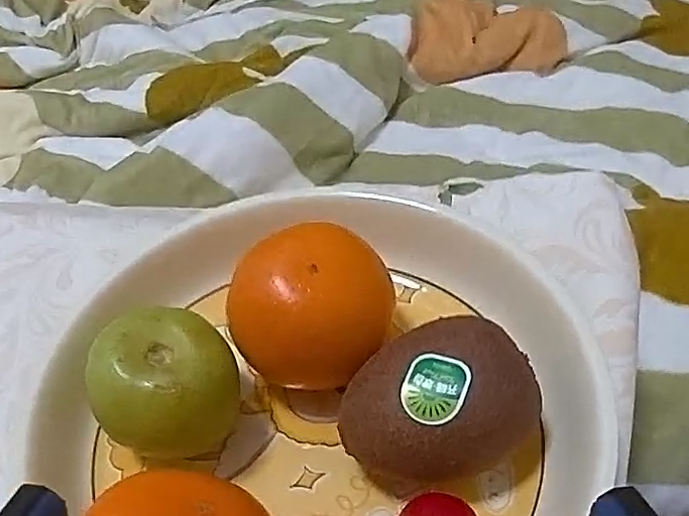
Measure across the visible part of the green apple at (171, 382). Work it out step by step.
Real size ≈ 5.0 cm
Edge pixels: (86, 382), (240, 382)
Apparent size = 240 - 86 = 154 px
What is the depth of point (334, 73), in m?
0.64
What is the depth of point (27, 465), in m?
0.19
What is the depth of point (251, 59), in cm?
73.1
